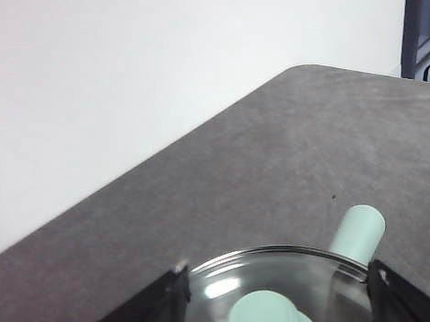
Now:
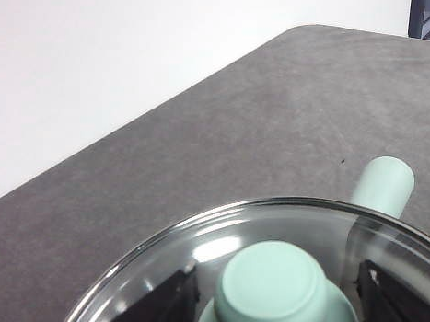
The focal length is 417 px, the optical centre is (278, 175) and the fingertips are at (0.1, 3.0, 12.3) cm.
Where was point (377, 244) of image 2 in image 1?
[348, 283]
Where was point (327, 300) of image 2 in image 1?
out of view
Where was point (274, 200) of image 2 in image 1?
[270, 247]
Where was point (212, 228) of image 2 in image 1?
[219, 271]
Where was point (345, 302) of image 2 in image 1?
out of view
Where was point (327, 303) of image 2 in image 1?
out of view
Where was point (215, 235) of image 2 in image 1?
[221, 277]
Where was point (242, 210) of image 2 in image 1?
[245, 256]
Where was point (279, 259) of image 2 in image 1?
[266, 305]
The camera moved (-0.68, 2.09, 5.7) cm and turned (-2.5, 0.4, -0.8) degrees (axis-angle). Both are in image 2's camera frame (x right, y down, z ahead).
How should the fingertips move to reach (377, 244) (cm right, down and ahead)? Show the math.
In image 1: (348, 283)
Lens distortion: small
Corrected for the turn = (348, 283) rotated by (2.5, -0.4, 0.8) degrees = (343, 265)
Parallax in x = 343 - 377 = -34 px
Pixels from centre = 343 - 278 = 65 px
Depth = (focal length * move right - pixels from centre * move ahead) / parallax = (417 * (-0.68) - 65 * 5.7) / (-34) = (-283.56 - 370.5) / (-34) = -654.06 / (-34) = 19.2 cm
Right of the camera = (x - centre x) * depth / focal length = (377 - 278) * 19.2 / 417 = 4.6 cm
Down from the camera = (y - centre y) * depth / focal length = (244 - 175) * 19.2 / 417 = 3.2 cm
From the fingertips = (right, down, depth) - fingertips = (4.6, 3.2, 19.2) - (0.1, 3.0, 12.3) = (4.5, 0.2, 6.9) cm
Would closing now pinch that exact spot? no
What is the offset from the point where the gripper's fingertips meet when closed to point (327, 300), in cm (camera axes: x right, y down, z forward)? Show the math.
In image 1: out of view, so can't triangulate
Depth: about 11.9 cm
Right of the camera = (x - centre x) * depth / focal length = (327 - 278) * 11.9 / 417 = 1.4 cm
Down from the camera = (y - centre y) * depth / focal length = (300 - 175) * 11.9 / 417 = 3.6 cm
From the fingertips = (right, down, depth) - fingertips = (1.4, 3.6, 11.9) - (0.1, 3.0, 12.3) = (1.3, 0.6, -0.4) cm
Would closing now pinch that exact spot? yes
